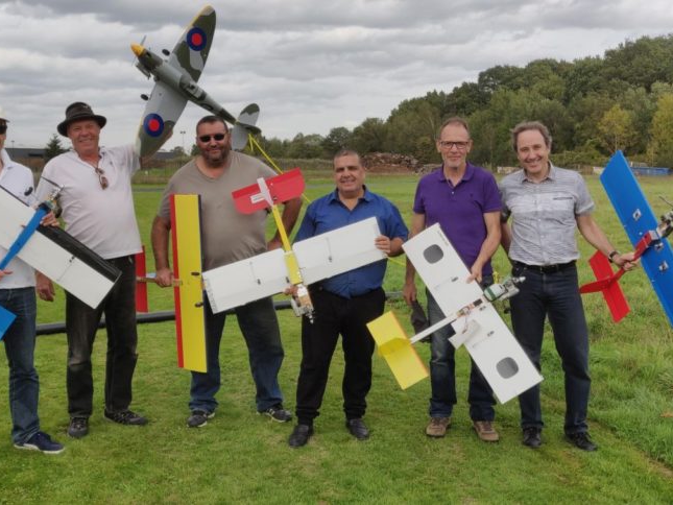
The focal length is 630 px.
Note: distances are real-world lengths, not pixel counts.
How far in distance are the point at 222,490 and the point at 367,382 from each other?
1.32m

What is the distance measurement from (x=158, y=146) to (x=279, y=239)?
3.31 m

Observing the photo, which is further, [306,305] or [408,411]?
[408,411]

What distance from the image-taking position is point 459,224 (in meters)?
4.26

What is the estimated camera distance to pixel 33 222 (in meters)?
3.81

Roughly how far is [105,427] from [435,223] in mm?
2858

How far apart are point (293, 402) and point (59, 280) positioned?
7.22 ft

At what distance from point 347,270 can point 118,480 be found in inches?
76.4

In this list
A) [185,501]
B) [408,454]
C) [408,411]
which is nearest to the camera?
[185,501]

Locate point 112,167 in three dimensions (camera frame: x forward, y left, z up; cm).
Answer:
(451, 162, 61)

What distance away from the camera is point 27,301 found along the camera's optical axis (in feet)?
13.2

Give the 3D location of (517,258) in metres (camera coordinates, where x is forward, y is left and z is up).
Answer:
(4.24, -1.20, -0.04)

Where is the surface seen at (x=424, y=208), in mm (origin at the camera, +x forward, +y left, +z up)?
(4401, -608, 309)

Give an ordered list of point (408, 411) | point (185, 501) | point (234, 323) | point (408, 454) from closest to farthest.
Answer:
point (185, 501) < point (408, 454) < point (408, 411) < point (234, 323)

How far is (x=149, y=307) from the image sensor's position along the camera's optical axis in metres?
9.14

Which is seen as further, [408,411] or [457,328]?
[408,411]

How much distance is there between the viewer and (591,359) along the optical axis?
625cm

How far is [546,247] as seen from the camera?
412 cm

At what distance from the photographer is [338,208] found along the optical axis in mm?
4384

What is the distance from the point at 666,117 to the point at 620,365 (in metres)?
75.7

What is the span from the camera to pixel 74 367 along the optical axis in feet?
15.0

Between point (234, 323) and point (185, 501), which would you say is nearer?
point (185, 501)

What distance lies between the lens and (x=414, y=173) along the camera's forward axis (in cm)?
6932
